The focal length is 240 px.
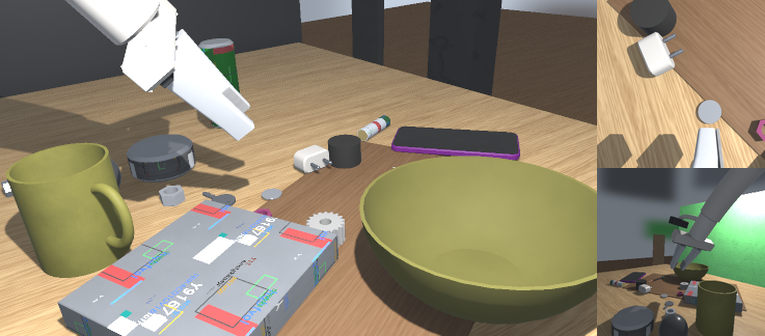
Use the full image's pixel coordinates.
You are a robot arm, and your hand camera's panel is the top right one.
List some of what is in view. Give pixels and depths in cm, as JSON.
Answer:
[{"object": "nut", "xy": [761, 125], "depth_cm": 21.8}, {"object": "cap", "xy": [653, 12], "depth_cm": 24.3}, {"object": "coin", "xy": [709, 111], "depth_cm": 24.0}, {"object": "charger", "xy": [657, 53], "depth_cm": 24.0}]

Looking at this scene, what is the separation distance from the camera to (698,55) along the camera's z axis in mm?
255

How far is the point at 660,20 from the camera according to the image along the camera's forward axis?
9.44 inches

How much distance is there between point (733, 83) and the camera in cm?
24.1

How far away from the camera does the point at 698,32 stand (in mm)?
259

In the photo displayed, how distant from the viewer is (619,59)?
11.06 inches

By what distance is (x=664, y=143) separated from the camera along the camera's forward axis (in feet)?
0.827

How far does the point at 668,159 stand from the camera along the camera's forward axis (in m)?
0.248
